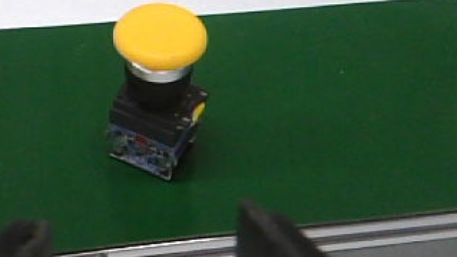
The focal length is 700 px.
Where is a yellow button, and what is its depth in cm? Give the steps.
Position in the image: (158, 36)
Opposite edges: (113, 36), (207, 36)
Size in pixels = 207 - 113 = 94 px
True size ~ 3.7 cm
Distance from the camera = focal length * true size / size in pixels = 700 * 3.7 / 94 = 27.6 cm
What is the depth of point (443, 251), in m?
0.35
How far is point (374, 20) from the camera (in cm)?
41.0
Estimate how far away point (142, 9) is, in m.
0.29
